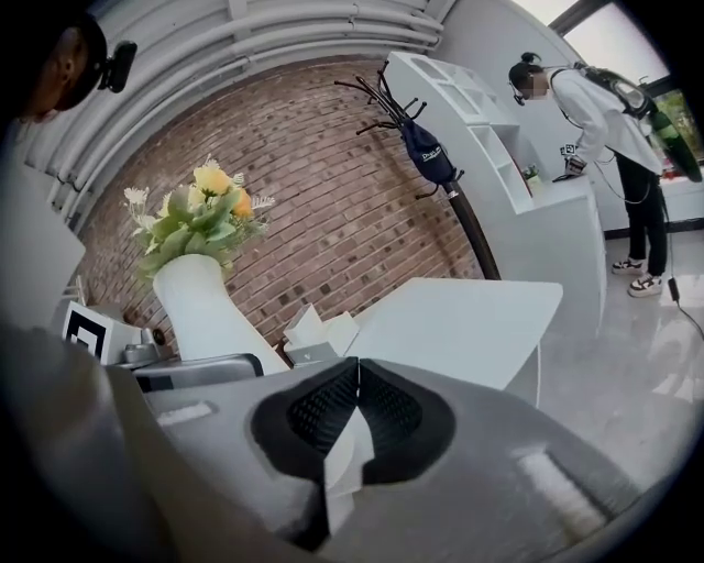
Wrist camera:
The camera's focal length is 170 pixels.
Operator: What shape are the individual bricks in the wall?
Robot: Rectangular
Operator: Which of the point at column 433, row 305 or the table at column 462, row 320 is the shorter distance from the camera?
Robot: The table at column 462, row 320.
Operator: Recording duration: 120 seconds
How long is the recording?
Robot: 120 seconds
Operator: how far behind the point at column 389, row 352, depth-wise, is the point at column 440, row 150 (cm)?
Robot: 13.5 cm.
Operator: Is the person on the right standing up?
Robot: Yes, they are standing and leaning forward a little.
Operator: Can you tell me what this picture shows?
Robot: It is a fisheye view from a gripper holding something white in a room with a brick wall, a vase of flowers, a coat rack and two people wearing head-mounted gear.
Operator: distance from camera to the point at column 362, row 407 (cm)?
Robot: 9.7 cm.
